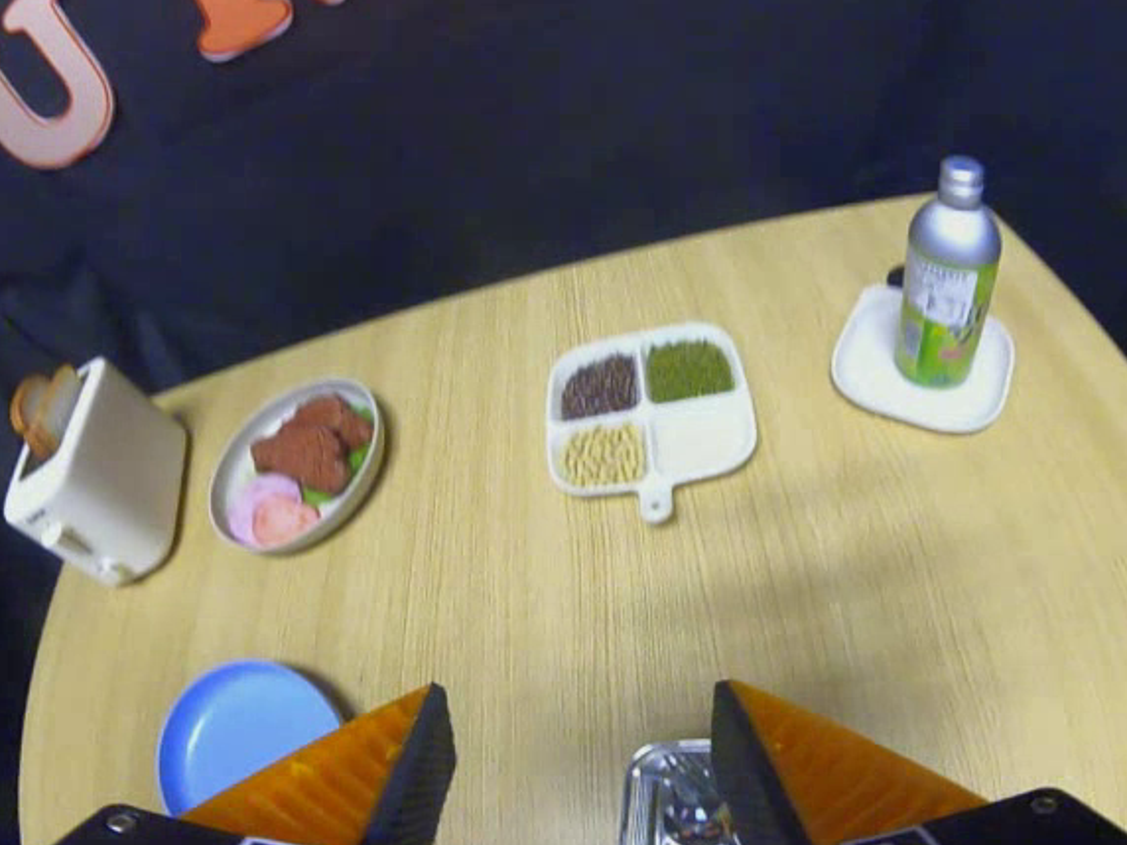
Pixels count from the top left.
The blue plate lies at roughly 41.5 centimeters from the camera.
The true width of the white tray @ 704,430 is 16.1 centimeters.
The white tray @ 704,430 lies at a distance from the blue plate @ 249,715 of about 43.6 centimeters.
The depth of the white tray @ 704,430 is 47.0 centimeters.
